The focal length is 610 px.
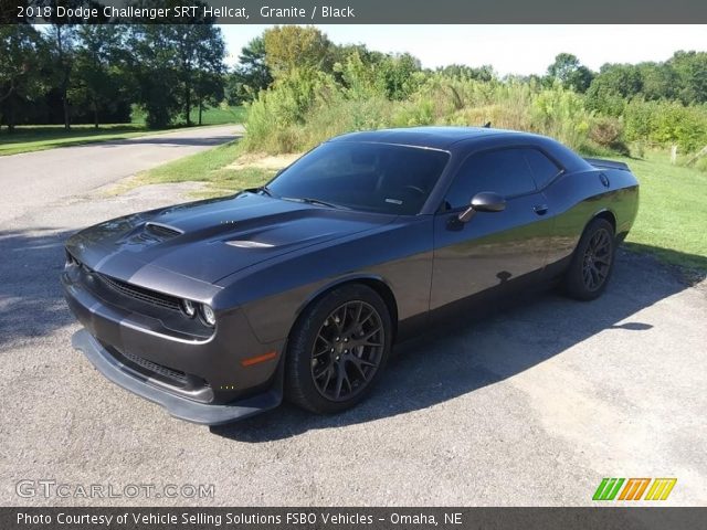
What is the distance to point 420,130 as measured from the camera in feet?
15.9

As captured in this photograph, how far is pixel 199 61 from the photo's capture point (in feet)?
186

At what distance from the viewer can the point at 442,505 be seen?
2699 millimetres

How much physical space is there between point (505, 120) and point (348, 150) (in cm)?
1316

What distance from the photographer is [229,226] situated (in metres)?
3.61

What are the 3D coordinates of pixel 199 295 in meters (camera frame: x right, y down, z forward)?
(-0.73, 0.14, 2.86)

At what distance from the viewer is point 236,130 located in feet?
127

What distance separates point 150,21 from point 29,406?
53778mm

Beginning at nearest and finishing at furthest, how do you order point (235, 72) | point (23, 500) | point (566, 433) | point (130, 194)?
point (23, 500) → point (566, 433) → point (130, 194) → point (235, 72)

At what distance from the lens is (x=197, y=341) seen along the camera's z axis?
2877 mm

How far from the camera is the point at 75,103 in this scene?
1842 inches

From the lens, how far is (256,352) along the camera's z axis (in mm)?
2967

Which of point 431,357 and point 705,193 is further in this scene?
point 705,193

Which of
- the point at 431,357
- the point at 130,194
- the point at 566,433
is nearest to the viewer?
the point at 566,433

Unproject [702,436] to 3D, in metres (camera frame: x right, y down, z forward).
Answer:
(1.91, 0.94, 3.31)

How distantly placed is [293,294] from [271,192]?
1.67m

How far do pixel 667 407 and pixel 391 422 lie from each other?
1677 millimetres

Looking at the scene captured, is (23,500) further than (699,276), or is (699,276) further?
(699,276)

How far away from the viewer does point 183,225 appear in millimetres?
3646

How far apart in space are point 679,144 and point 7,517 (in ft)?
114

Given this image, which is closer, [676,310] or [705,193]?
[676,310]

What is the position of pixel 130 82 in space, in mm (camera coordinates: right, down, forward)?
(-18242, -14983, 49594)

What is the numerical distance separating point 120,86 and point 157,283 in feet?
169
